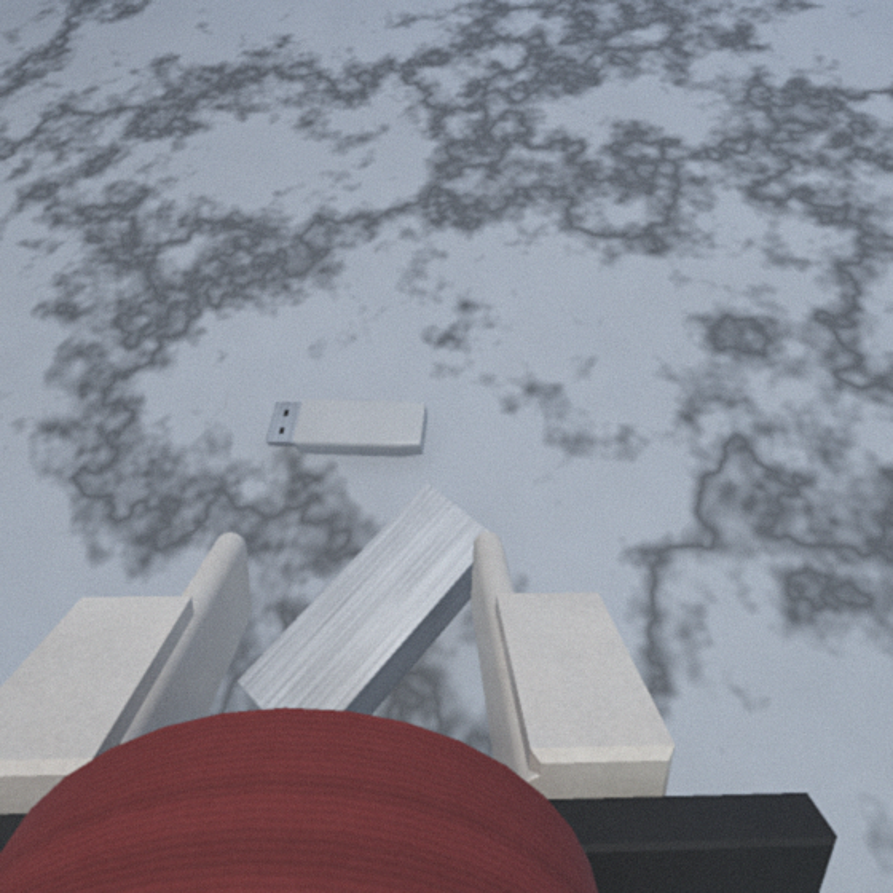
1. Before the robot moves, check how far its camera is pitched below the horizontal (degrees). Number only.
60
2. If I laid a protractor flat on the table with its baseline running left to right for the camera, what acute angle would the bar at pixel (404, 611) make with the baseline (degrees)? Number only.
48
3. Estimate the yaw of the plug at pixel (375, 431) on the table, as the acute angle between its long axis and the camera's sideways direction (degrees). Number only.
5
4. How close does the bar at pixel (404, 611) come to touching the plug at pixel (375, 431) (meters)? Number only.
0.020
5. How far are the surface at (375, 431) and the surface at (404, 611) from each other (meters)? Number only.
0.059
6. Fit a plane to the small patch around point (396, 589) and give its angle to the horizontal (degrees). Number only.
0
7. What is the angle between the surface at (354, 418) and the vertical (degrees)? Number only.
90
